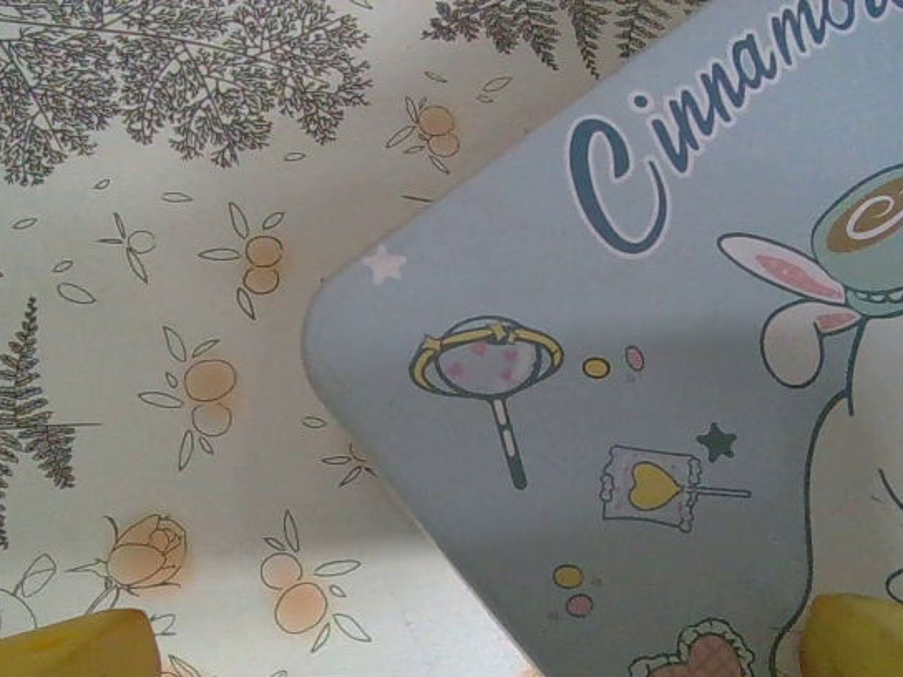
**Question:** Is the gripper to the left of the pale blue cartoon tin located at 676,382 in the image?
**Answer:** Yep

**Question:** Find the distance between the pale blue cartoon tin located at 676,382 and the camera.
**Answer:** Approximately 0.095 m

**Question:** Up or down, in the image from the gripper's camera, to point the fingers at the pale blue cartoon tin located at 676,382?
**Answer:** Up

